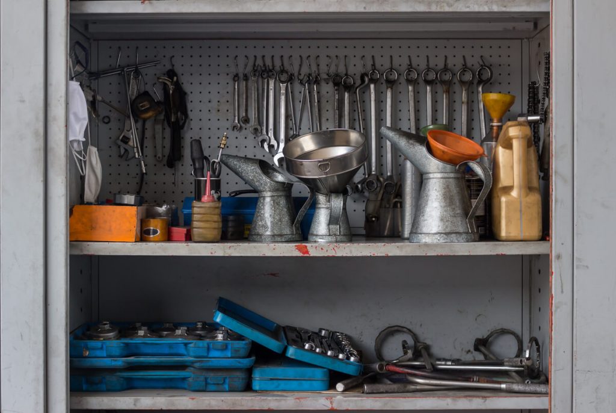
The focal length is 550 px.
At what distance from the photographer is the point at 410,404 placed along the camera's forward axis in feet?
4.26

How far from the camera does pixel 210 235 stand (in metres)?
1.34

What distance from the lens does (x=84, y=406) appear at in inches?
51.2

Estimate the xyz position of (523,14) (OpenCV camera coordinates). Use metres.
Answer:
(0.52, -0.46, 1.32)

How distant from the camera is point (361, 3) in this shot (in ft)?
4.15

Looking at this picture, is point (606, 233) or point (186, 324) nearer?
point (606, 233)

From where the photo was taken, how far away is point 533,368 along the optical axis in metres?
1.49

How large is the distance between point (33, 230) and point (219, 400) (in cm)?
58

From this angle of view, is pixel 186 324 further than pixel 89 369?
Yes

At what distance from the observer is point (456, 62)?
1.70 meters

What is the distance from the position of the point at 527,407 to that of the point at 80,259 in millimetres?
1266

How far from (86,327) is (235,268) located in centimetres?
46

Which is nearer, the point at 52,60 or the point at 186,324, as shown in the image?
the point at 52,60

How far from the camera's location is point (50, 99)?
1.25 meters

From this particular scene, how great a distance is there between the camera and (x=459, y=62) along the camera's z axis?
66.8 inches

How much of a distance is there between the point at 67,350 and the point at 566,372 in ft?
3.77

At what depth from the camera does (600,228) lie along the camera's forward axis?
4.06 feet

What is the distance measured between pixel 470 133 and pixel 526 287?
0.51m

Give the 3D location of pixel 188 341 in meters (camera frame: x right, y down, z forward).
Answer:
(-0.30, 0.34, 1.38)

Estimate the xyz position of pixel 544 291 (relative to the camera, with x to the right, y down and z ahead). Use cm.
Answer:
(67, 24, 156)

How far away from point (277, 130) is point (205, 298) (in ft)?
1.87
